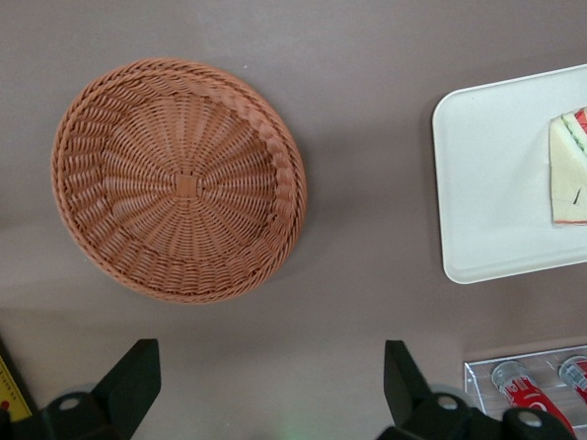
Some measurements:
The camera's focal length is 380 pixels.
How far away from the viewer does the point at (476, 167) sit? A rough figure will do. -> 48 cm
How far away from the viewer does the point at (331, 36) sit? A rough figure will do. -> 43 cm
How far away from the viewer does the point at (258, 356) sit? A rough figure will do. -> 59 cm
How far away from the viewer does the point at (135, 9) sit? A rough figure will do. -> 43 cm
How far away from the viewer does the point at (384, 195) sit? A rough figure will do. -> 50 cm
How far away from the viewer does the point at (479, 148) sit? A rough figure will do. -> 48 cm
